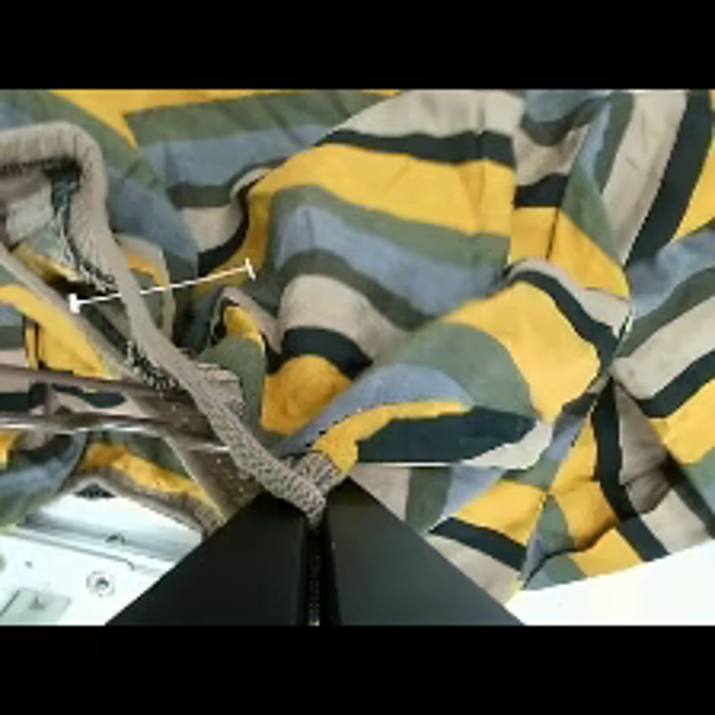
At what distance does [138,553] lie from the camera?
440 mm

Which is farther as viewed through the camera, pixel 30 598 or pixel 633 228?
pixel 30 598

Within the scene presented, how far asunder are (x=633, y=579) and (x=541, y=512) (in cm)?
8.6

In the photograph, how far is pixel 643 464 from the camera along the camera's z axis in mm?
396

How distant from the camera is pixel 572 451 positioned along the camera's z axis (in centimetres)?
39.4

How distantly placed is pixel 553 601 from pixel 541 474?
0.10 metres

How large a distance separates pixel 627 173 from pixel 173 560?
0.31 meters

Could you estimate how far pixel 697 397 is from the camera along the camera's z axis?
352 millimetres

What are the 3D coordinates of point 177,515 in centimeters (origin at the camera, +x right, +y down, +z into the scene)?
(-7.5, 6.8, 41.3)

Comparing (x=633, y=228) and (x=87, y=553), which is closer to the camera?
(x=633, y=228)

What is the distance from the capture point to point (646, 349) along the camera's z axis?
346 millimetres

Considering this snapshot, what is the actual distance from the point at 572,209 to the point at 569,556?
0.19 m

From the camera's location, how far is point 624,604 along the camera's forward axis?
16.45 inches

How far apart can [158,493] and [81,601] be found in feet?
0.34

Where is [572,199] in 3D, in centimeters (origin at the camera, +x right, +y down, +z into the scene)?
(11.8, -8.8, 33.0)

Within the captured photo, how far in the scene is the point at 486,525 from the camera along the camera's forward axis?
0.38m

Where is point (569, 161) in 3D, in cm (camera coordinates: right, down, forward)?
(11.5, -10.4, 32.6)

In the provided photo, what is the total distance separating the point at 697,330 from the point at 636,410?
0.06 metres

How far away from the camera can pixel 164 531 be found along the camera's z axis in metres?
0.44

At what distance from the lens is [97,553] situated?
0.44 metres
